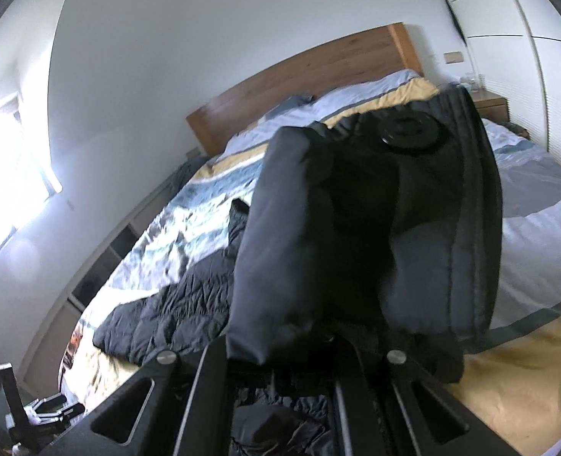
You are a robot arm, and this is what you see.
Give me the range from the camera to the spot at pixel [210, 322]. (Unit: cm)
38.4 centimetres
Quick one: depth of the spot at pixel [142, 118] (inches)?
68.8 inches
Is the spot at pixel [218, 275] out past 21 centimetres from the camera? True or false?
true
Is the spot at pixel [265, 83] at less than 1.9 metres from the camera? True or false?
true
